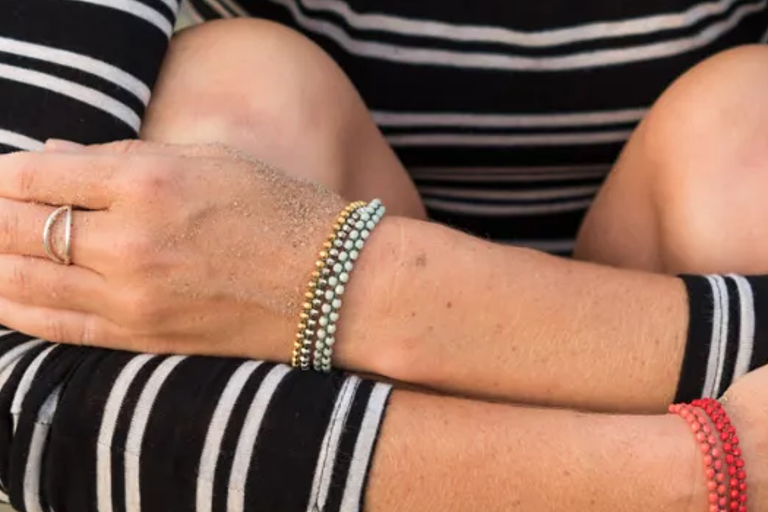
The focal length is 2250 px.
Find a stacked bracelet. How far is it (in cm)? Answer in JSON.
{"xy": [717, 487], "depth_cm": 85.4}
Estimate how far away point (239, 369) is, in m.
0.861
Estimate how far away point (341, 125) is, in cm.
93.1
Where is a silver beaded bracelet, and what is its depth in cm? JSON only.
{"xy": [332, 285], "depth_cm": 86.1}
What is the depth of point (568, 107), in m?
1.018
